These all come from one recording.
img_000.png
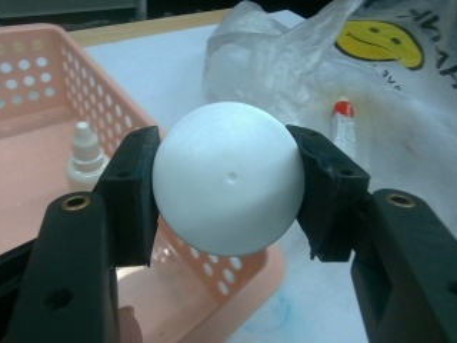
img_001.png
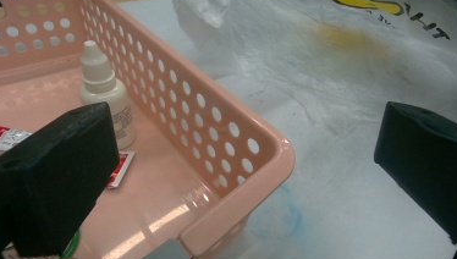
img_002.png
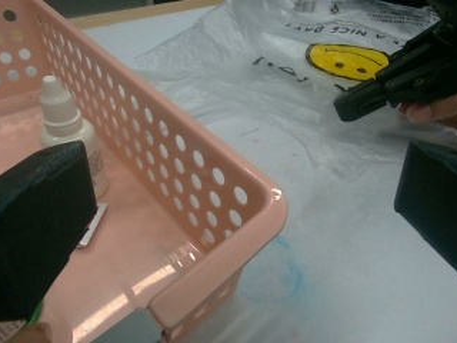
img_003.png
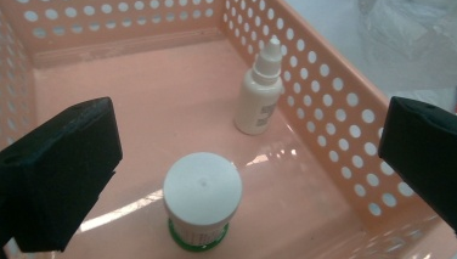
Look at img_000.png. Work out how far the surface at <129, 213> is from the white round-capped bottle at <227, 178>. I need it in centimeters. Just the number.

2.4

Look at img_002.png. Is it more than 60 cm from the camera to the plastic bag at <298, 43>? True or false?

False.

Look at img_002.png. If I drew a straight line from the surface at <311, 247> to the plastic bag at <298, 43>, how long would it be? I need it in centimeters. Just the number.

31.7

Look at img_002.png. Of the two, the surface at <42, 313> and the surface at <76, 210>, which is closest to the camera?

surface at <76, 210>

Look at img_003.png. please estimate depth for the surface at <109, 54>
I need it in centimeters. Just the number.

26.7

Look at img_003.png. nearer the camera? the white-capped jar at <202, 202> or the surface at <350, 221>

white-capped jar at <202, 202>

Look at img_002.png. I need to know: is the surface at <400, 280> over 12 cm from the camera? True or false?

True.

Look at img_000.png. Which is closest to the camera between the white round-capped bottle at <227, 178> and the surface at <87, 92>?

white round-capped bottle at <227, 178>

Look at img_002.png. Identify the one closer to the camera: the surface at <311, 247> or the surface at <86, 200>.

surface at <86, 200>

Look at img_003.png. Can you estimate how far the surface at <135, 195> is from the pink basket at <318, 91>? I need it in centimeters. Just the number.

15.2

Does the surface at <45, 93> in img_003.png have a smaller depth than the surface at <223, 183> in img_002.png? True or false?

False.

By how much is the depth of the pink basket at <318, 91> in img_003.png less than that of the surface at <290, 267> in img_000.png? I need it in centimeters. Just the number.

4.2

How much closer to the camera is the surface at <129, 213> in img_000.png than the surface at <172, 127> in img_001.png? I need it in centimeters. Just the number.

14.2

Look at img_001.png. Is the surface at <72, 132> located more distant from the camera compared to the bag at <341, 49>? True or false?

False.

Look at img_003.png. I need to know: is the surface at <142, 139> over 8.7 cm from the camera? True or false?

True.

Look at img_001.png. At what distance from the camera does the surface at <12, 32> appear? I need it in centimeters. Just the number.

25.7

